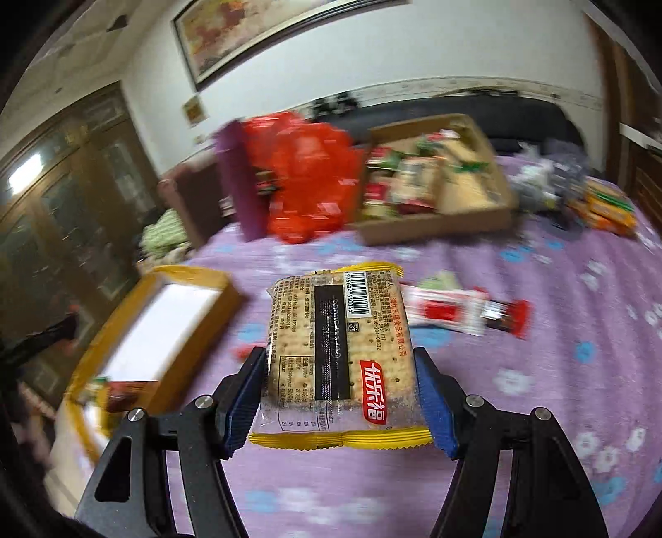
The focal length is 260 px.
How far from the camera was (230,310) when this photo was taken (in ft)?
0.996

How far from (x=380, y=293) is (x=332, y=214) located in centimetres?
26.7

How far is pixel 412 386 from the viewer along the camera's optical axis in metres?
0.099

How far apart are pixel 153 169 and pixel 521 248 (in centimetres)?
364.5

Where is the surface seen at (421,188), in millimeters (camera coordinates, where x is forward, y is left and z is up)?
(311, -112, 128)

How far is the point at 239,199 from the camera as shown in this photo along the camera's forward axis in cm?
39.8

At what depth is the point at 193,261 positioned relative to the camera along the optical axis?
0.456 m

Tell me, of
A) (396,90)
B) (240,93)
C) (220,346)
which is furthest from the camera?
(240,93)

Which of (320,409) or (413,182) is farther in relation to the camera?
(413,182)

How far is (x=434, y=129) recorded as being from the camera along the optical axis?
1.319ft

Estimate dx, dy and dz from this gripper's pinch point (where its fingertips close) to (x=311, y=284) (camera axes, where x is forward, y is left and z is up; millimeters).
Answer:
(5, 15, 37)

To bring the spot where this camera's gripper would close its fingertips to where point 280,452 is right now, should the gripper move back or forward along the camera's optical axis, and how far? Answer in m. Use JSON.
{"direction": "forward", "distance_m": 0.038}

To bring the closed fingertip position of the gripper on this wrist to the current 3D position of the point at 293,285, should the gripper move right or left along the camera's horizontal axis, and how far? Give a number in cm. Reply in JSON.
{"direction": "left", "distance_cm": 2.5}

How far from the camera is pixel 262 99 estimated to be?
151.6cm

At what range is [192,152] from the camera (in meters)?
2.143

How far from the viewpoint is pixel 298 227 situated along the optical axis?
1.240 ft

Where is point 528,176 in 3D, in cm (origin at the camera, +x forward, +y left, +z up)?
(27.6, -28.8, 16.2)

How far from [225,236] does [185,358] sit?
12.40 inches

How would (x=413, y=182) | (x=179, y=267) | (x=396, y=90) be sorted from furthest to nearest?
(x=396, y=90) > (x=179, y=267) > (x=413, y=182)

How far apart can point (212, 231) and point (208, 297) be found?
1.167 meters

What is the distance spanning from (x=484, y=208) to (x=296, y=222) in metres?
0.266

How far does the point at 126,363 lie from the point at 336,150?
48.8 centimetres

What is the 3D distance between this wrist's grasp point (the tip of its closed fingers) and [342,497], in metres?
0.112

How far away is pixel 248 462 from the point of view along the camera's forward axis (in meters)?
0.164

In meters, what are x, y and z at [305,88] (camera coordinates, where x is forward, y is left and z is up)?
(1.371, 0.218, 1.356)

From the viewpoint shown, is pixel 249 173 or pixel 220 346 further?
pixel 249 173
